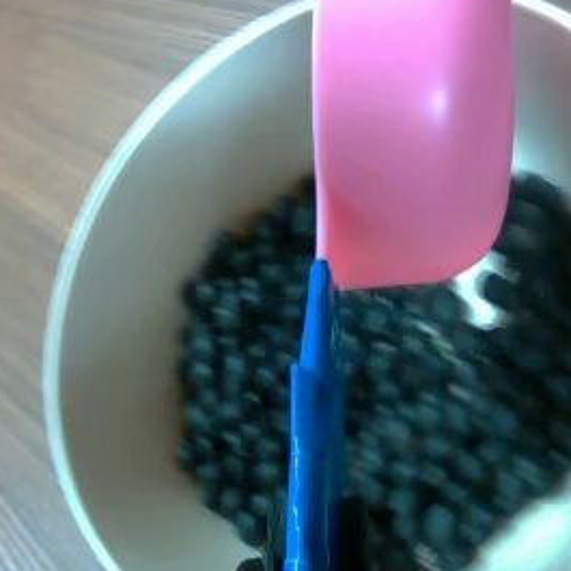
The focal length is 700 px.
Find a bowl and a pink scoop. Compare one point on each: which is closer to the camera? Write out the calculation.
Bowl: at (212, 154), depth ~ 24.3 cm
Pink scoop: at (412, 7), depth ~ 11.5 cm
Comparison: 11.5 < 24.3
Closer: pink scoop
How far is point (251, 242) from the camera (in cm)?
25.3
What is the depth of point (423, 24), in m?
0.12
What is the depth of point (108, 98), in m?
0.38
